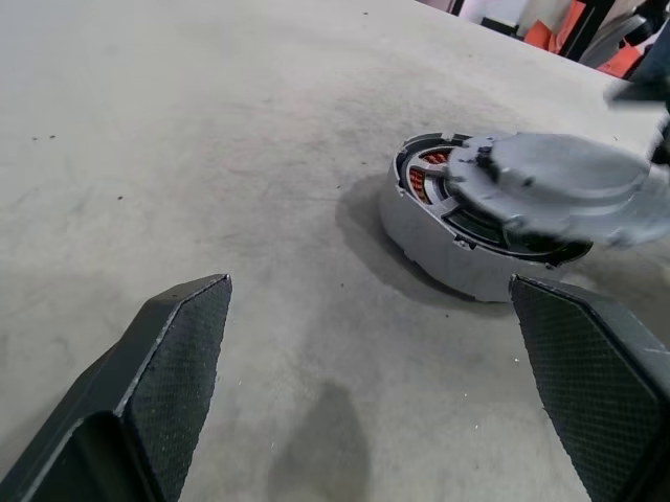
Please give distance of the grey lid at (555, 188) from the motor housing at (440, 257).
5.1 cm
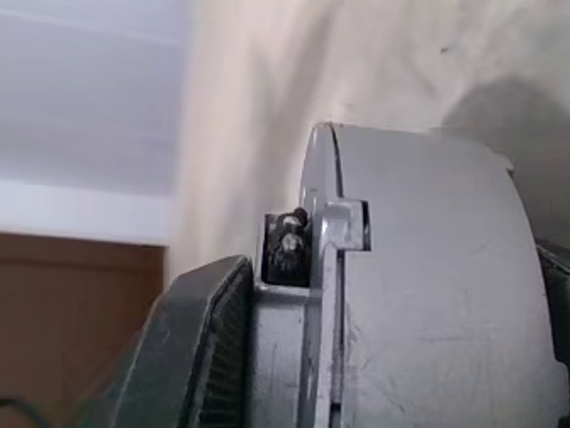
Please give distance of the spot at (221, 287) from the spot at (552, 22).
7.4 cm
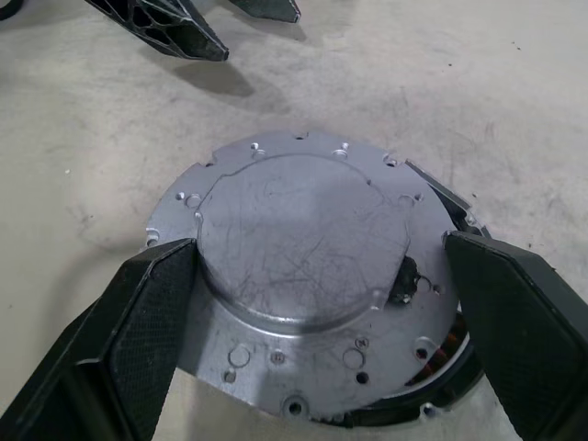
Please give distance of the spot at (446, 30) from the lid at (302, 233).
21.0 cm
